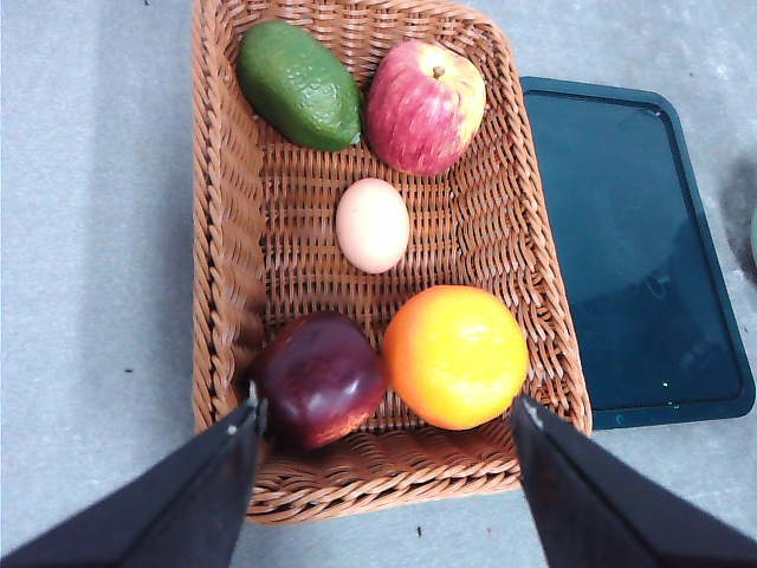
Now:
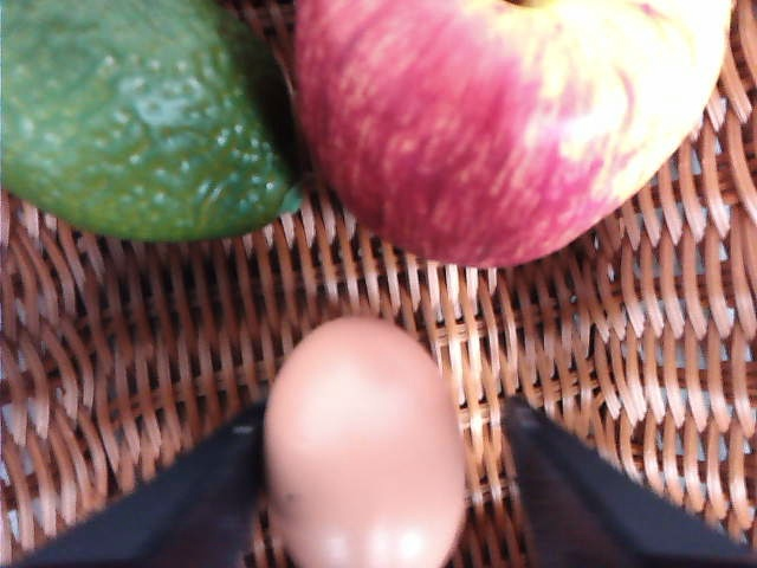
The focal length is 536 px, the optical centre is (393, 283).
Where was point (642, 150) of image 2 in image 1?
[466, 118]
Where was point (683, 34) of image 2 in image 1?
[474, 92]
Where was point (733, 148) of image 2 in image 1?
[497, 143]
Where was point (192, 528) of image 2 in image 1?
on the gripper
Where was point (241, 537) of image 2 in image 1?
on the gripper
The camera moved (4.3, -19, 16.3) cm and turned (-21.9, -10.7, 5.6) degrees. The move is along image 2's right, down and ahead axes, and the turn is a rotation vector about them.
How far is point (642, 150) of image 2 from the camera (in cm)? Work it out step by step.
Same point in image 1: (466, 118)
Lens distortion: small
Corrected for the turn = (466, 118) rotated by (21.9, 10.7, -5.6) degrees = (570, -183)
Parallax in y = -183 - 150 = -333 px
Pixels from centre = -183 - 283 = -466 px
Depth = (focal length * move down - pixels from centre * move ahead) / parallax = (536 * (-19) - (-466) * 16.3) / (-333) = (-10184 - (-7595.8)) / (-333) = -2588.2 / (-333) = 7.8 cm
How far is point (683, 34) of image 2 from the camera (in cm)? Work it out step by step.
Same point in image 1: (474, 92)
Lens distortion: small
Corrected for the turn = (474, 92) rotated by (21.9, 10.7, -5.6) degrees = (581, -228)
Parallax in y = -228 - 34 = -262 px
Pixels from centre = -228 - 283 = -511 px
Depth = (focal length * move down - pixels from centre * move ahead) / parallax = (536 * (-19) - (-511) * 16.3) / (-262) = (-10184 - (-8329.3)) / (-262) = -1854.7 / (-262) = 7.1 cm
